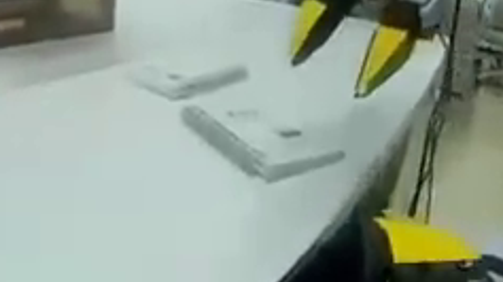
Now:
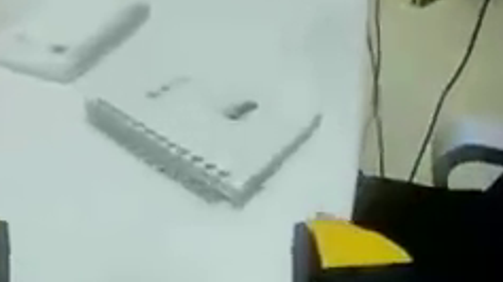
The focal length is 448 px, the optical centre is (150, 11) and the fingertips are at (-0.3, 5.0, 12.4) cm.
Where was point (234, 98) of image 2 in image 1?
[286, 127]
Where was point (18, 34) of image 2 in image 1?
[145, 65]
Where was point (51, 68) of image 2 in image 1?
[165, 87]
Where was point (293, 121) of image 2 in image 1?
[322, 148]
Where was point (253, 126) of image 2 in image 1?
[294, 143]
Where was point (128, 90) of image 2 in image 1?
[217, 108]
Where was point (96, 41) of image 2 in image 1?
[203, 79]
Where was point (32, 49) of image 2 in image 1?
[154, 74]
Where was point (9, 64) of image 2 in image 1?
[134, 80]
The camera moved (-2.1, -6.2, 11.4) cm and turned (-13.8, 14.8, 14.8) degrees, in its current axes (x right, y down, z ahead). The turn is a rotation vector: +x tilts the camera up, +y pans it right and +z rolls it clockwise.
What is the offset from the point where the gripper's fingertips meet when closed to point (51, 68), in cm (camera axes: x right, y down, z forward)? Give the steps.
Same point in image 1: (165, 87)
Lens distortion: small
With the camera's turn undone = (165, 87) rotated by (13.8, -14.8, -14.8) degrees = (54, -12)
Shift in y = -12 - 68 = -80 px
Pixels from centre = -12 - 11 = -23 px
Depth = (focal length × move down - pixels from centre × move ahead) / shift = (448 × (-6.2) - (-23) × 11.4) / (-80) = (-2777.6 - (-262.2)) / (-80) = -2515.4 / (-80) = 31.4 cm
Right of the camera ≈ -7.1 cm
Down from the camera ≈ 4.1 cm
From the fingertips = (right, down, depth) - fingertips = (-7.1, 4.1, 31.4) - (-0.3, 5.0, 12.4) = (-6.8, -0.9, 19.0) cm
Between the fingers? no
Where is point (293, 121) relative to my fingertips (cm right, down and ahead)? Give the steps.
Same point in image 1: (322, 148)
Lens distortion: noticeable, but triangulation still works here
With the camera's turn undone = (322, 148) rotated by (13.8, -14.8, -14.8) degrees = (209, 2)
Shift in y = 2 - 121 = -119 px
Pixels from centre = 2 - 11 = -9 px
Depth = (focal length × move down - pixels from centre × move ahead) / shift = (448 × (-6.2) - (-9) × 11.4) / (-119) = (-2777.6 - (-102.6)) / (-119) = -2675 / (-119) = 22.5 cm
Right of the camera ≈ 7.6 cm
Down from the camera ≈ 5.9 cm
From the fingertips = (right, down, depth) - fingertips = (7.6, 5.9, 22.5) - (-0.3, 5.0, 12.4) = (7.9, 0.9, 10.1) cm
Between the fingers? no
